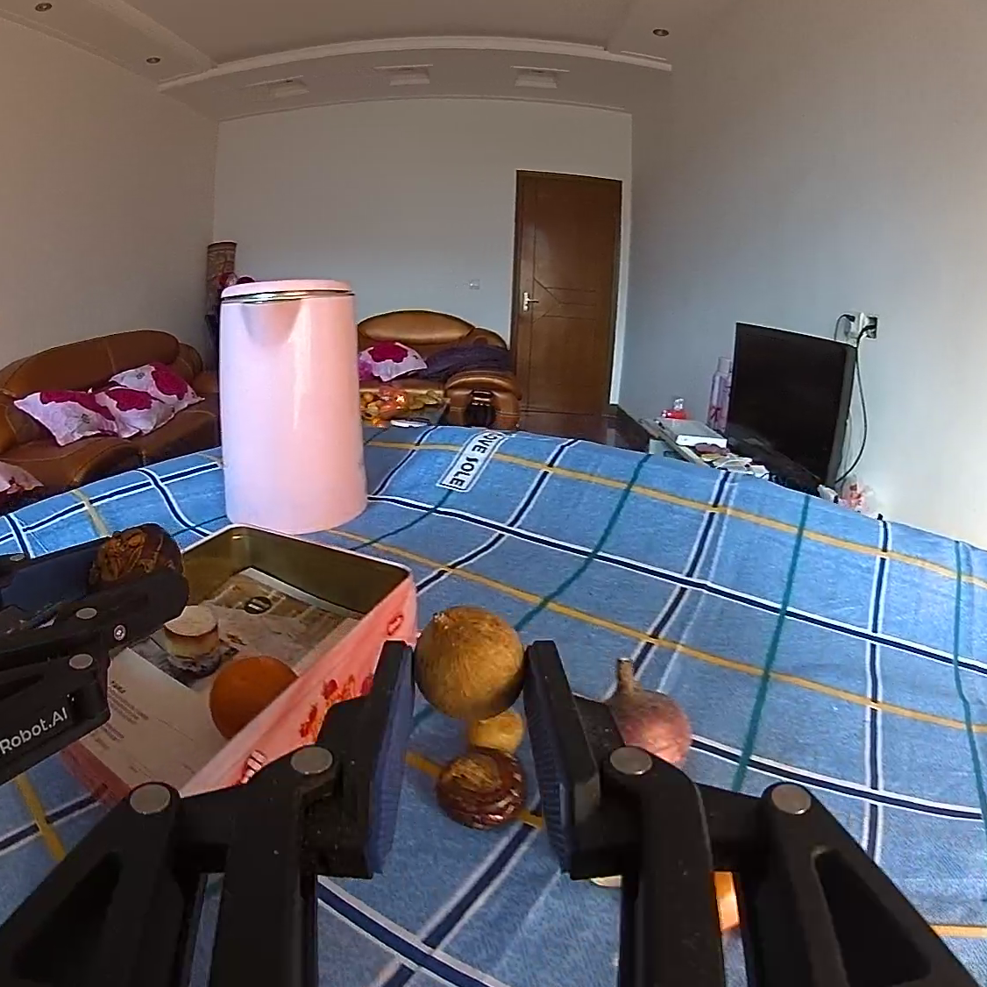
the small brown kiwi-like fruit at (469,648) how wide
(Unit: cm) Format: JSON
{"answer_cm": 2.2}
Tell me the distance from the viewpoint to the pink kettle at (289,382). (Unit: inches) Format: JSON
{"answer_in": 16.4}
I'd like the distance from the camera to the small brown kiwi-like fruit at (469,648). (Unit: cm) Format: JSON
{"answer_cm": 10.8}
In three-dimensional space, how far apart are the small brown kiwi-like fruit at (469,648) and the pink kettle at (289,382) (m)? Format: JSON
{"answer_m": 0.366}
